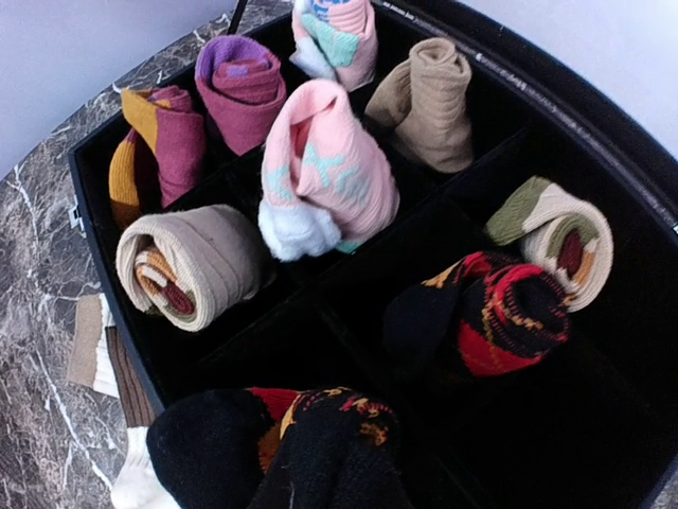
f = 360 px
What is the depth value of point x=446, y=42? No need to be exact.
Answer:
About 17 cm
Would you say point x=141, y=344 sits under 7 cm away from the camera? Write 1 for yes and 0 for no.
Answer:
0
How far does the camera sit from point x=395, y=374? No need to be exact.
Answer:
About 14 cm
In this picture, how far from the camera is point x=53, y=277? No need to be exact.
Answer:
About 25 cm
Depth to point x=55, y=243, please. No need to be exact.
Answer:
About 26 cm
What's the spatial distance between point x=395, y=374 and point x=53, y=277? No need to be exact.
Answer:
About 28 cm
